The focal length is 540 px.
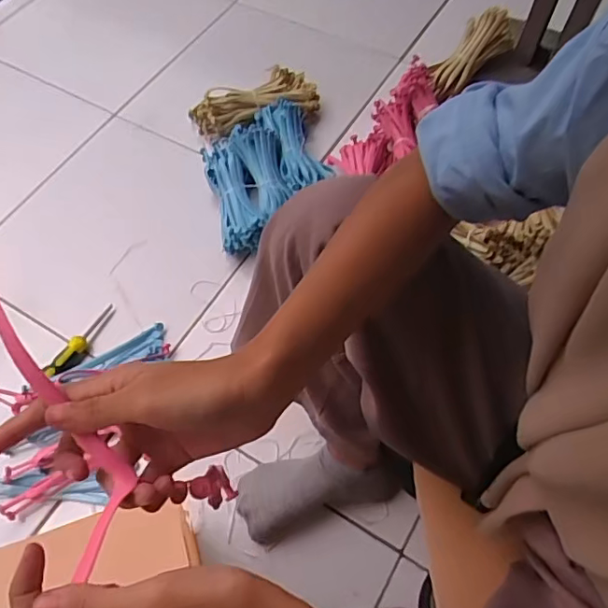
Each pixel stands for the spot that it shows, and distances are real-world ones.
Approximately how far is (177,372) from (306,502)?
41.0cm

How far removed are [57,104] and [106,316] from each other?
1.907ft

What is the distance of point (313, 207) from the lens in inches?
15.58

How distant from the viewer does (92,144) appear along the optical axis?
95.5 cm

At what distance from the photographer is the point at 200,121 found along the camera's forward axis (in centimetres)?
93.8

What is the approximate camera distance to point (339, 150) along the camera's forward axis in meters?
0.894

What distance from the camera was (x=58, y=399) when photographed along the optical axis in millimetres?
281

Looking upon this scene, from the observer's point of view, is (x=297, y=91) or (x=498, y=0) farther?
(x=498, y=0)

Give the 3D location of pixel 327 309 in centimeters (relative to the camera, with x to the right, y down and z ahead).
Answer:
(1.3, 0.3, 31.4)

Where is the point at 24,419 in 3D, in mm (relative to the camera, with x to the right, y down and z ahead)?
(-145, 60, 279)

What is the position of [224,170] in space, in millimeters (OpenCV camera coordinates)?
(-124, -208, 845)

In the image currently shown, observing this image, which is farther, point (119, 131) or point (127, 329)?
point (119, 131)

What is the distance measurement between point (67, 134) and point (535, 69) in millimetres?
936

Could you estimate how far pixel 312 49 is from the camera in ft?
4.011

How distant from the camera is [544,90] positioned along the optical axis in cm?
29.0

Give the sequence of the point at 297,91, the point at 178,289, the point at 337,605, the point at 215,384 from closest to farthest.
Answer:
the point at 215,384 < the point at 337,605 < the point at 178,289 < the point at 297,91

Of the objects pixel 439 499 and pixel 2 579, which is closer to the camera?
pixel 2 579

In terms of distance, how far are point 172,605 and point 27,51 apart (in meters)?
1.357

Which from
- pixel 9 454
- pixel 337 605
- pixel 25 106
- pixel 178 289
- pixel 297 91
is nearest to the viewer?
pixel 337 605

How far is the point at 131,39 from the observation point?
55.30 inches

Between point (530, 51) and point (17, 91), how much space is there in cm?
96.8

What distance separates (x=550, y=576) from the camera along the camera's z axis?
415 millimetres

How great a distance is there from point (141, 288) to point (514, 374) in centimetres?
56.7
